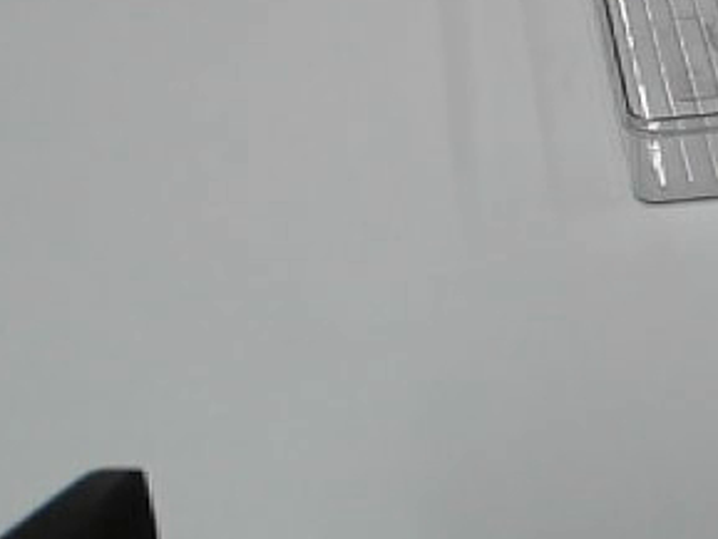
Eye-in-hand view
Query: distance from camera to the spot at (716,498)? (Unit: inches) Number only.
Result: 15.1
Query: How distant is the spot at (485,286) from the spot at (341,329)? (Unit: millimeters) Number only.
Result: 55
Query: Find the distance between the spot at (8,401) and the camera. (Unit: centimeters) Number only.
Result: 44.6
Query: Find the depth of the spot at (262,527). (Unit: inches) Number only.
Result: 15.8
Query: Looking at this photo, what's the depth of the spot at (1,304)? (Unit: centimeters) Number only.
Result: 47.4
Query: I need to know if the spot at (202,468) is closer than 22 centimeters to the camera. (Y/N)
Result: N
